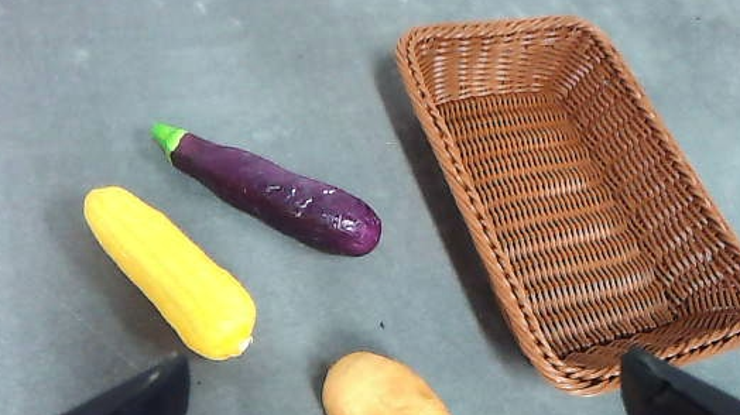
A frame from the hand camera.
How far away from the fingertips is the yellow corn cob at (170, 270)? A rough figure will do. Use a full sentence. The yellow corn cob at (170, 270) sits 11 in from the gripper's fingertips.
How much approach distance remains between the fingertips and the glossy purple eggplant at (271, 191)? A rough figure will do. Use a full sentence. Only counting the approach direction, the glossy purple eggplant at (271, 191) is forward of the fingertip plane by 11 in.
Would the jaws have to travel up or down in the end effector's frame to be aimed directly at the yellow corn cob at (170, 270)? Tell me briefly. Move down.
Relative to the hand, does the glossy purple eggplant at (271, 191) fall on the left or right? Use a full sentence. To grasp the glossy purple eggplant at (271, 191), the jaws have to slide left.
